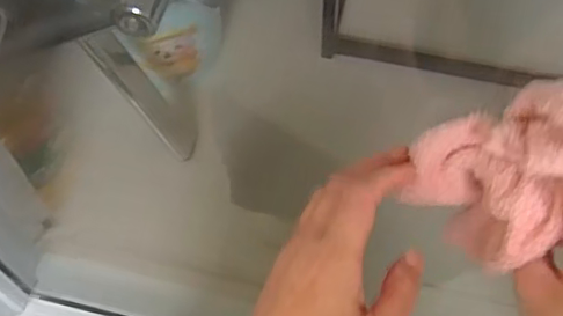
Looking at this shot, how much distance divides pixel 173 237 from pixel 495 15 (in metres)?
0.765

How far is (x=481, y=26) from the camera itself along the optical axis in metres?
1.343

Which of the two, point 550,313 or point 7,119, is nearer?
point 550,313

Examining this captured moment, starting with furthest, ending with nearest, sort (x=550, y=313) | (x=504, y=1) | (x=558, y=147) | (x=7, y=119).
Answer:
(x=504, y=1) > (x=7, y=119) > (x=550, y=313) > (x=558, y=147)

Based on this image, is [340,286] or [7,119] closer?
[340,286]

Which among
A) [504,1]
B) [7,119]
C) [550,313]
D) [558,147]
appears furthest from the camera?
[504,1]

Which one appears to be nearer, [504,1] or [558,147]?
[558,147]

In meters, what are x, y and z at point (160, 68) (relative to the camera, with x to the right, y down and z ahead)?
(-0.184, -0.137, 1.053)

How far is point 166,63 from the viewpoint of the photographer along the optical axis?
105.1cm

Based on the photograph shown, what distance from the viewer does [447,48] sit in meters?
1.376

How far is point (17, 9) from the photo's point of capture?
3.440ft

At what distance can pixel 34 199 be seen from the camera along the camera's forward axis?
0.967 metres

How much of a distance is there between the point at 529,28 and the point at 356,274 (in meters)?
1.119

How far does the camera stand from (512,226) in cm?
30.9

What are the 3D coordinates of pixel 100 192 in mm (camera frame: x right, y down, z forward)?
(-268, 51, 1030)

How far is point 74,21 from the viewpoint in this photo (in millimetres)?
879

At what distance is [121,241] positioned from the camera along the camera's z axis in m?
1.041

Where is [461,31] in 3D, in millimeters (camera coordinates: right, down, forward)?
(364, -254, 1358)

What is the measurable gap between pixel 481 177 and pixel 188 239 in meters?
0.767

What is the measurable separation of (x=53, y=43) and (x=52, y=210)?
26.2cm

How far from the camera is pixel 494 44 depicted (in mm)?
1337

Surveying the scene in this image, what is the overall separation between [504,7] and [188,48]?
0.647 m

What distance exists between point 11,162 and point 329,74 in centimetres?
52.0
